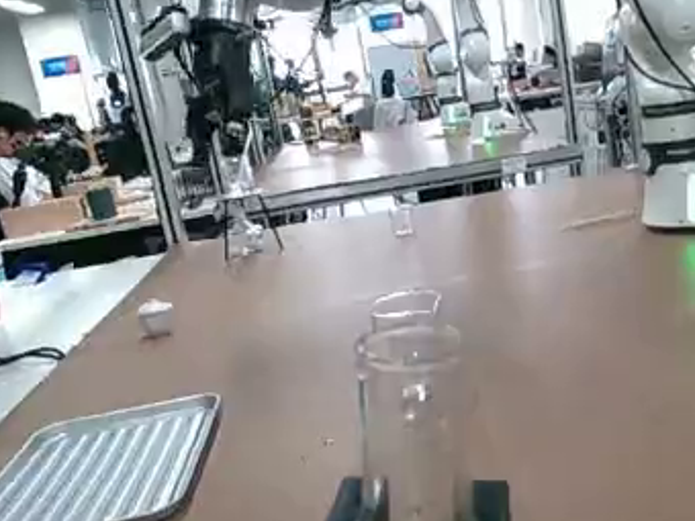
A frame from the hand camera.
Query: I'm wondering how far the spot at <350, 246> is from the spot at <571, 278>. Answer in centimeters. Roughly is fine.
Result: 59 cm
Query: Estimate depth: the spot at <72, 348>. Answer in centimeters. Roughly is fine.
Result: 126 cm
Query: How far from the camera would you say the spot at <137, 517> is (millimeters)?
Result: 668 mm
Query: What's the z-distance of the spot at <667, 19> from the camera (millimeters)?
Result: 1119 mm
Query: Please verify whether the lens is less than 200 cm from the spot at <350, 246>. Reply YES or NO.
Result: YES
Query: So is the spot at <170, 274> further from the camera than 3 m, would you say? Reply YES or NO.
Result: NO
